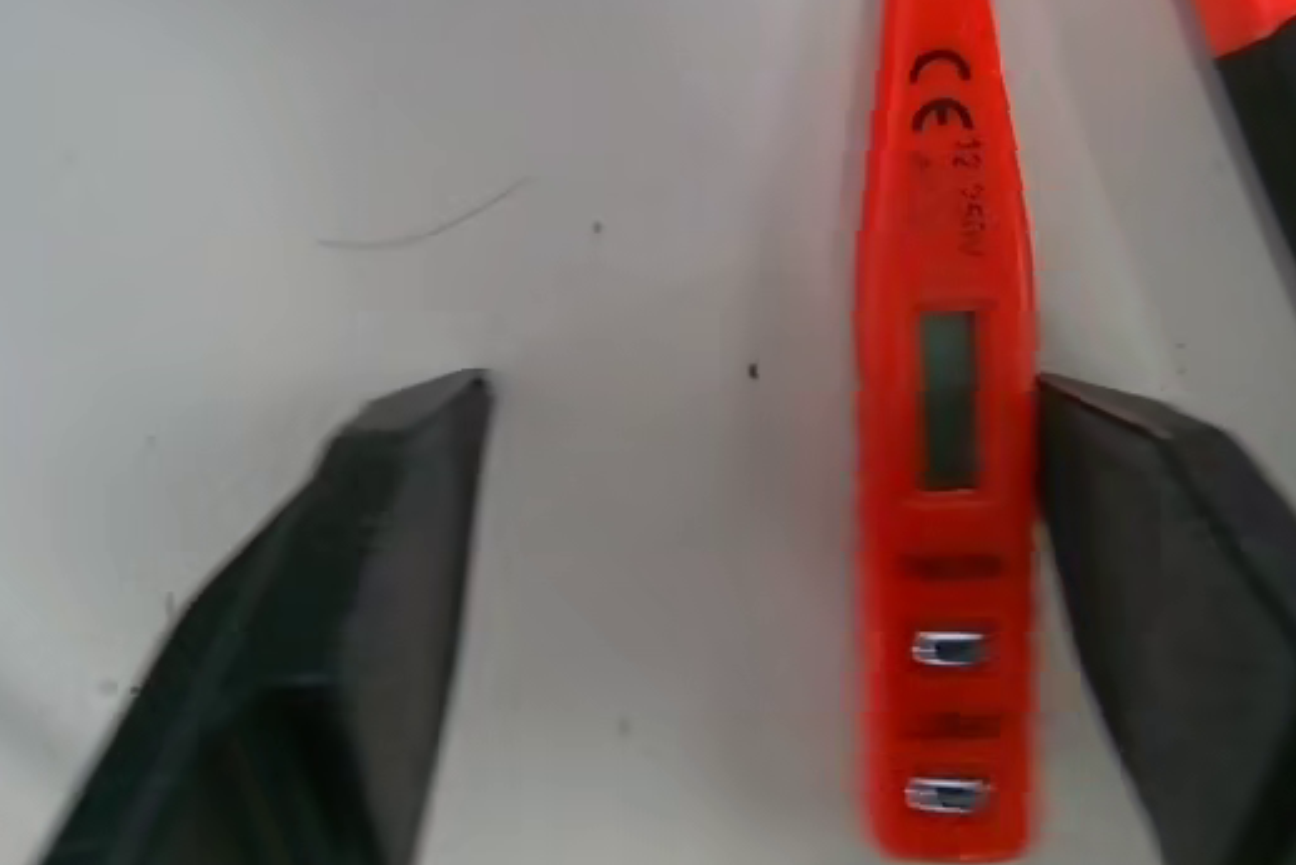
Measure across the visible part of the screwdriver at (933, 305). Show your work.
Physical size ~ 1.7 cm
Opposite edges: (856, 305), (1034, 305)
Size in pixels = 1034 - 856 = 178 px
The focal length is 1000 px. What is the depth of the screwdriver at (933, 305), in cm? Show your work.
Distance from the camera = focal length * physical size / size in pixels = 1000 * 1.7 / 178 = 9.6 cm
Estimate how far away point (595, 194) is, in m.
0.101
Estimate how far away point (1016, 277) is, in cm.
9.3
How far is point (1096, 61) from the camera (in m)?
0.099
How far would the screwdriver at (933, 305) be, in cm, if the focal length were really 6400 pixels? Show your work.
Distance from the camera = focal length * physical size / size in pixels = 6400 * 1.7 / 178 = 61.1 cm
